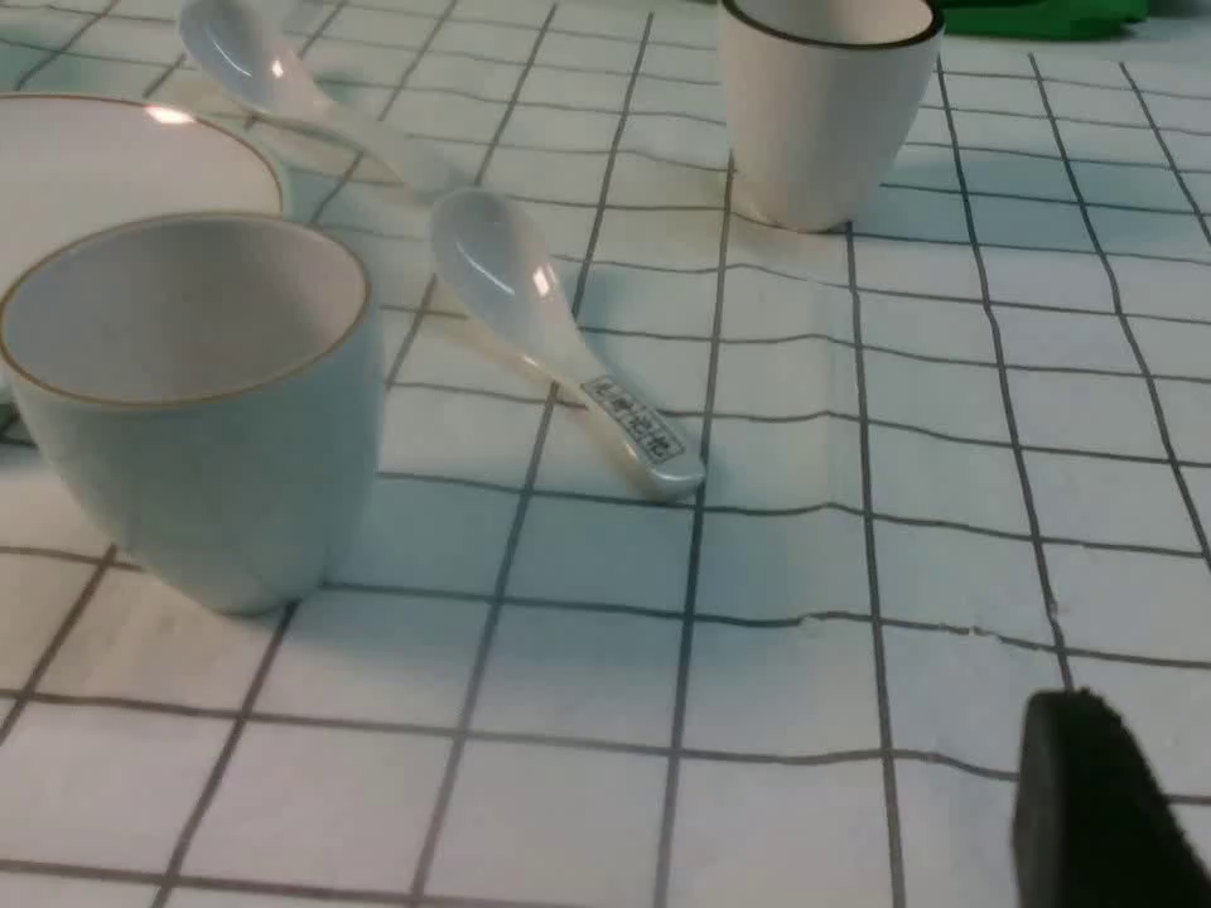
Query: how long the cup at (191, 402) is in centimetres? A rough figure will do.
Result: 9
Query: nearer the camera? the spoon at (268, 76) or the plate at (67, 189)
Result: plate
